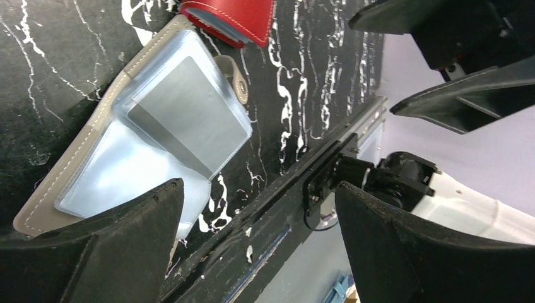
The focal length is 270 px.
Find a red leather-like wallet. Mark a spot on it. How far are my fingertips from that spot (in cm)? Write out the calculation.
Where the fingertips would meet: at (258, 186), depth ≈ 14.9 cm
Red leather-like wallet: at (231, 19), depth ≈ 18.4 cm
Ahead = object depth − fingertip depth = 18.4 − 14.9 = 3.5 cm
Right of the fingertips ≈ -1.9 cm
Down from the fingertips ≈ -10.9 cm
Distance = √(ahead² + right² + down²) = √(3.5² + (-1.9)² + (-10.9)²) = 11.6 cm
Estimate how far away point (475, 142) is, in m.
0.58
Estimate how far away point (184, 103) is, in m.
0.18
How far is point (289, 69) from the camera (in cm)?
31.4
